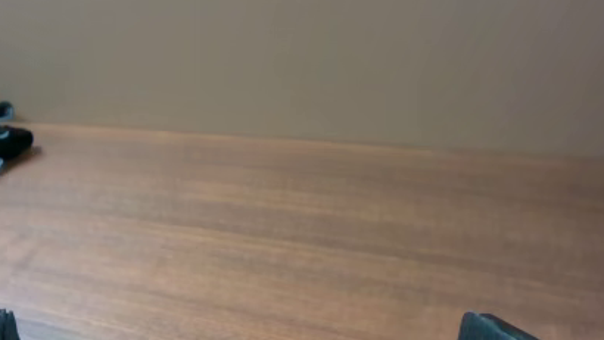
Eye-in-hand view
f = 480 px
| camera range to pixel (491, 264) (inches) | 16.3 |
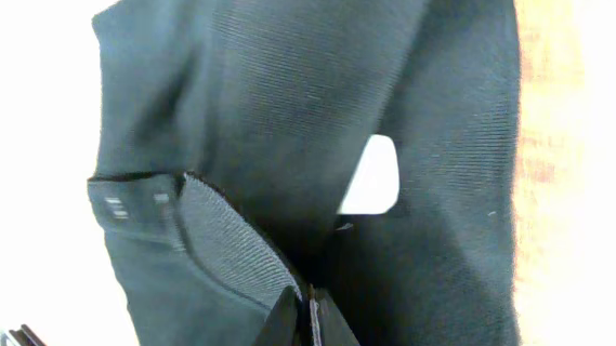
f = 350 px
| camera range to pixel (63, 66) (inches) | 11.2 |
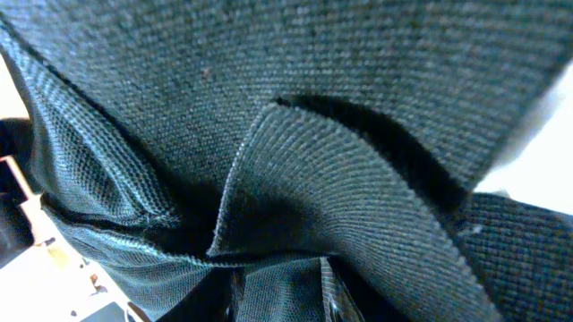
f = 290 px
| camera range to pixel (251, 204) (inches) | 3.2 |
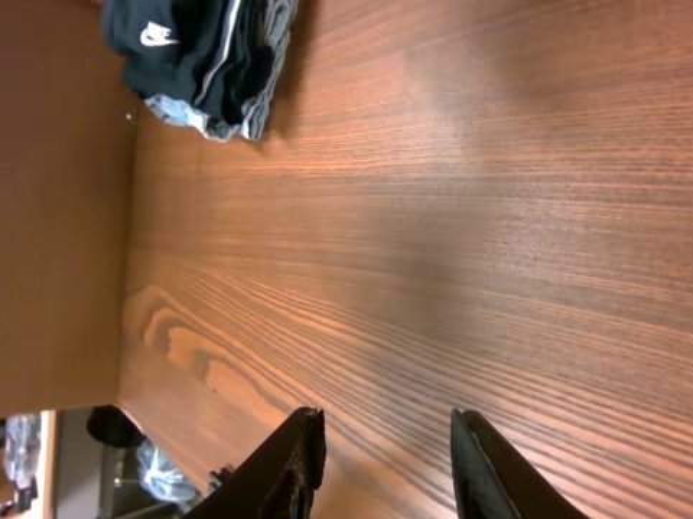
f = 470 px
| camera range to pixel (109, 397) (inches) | 34.4 |
